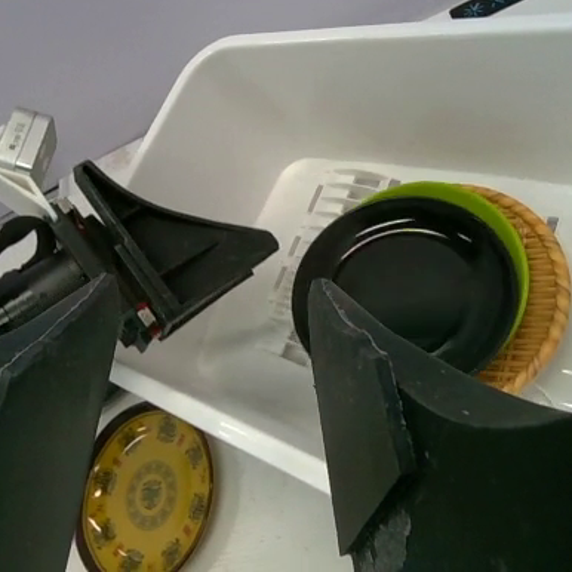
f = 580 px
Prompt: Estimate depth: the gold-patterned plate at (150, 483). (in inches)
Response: 19.8

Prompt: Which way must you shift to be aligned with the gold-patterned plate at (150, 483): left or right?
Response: left

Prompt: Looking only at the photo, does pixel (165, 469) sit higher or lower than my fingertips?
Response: lower

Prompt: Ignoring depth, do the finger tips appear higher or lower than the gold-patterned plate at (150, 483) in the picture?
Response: higher

